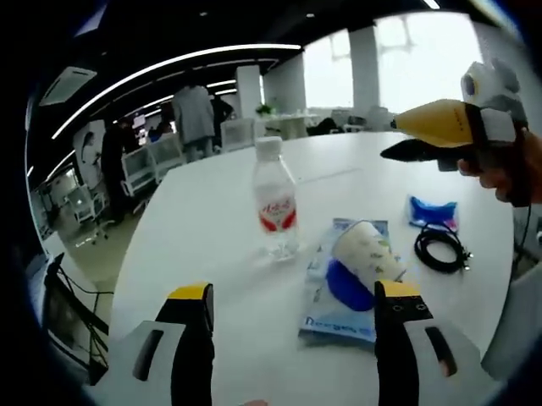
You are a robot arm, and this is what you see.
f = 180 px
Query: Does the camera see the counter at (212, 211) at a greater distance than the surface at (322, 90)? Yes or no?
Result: no
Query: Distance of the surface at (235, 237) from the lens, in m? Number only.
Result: 0.325
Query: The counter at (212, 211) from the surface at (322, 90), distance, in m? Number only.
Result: 4.070
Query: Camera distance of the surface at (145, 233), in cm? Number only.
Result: 35.1
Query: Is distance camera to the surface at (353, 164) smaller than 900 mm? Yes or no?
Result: yes
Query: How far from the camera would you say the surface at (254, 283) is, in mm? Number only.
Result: 235
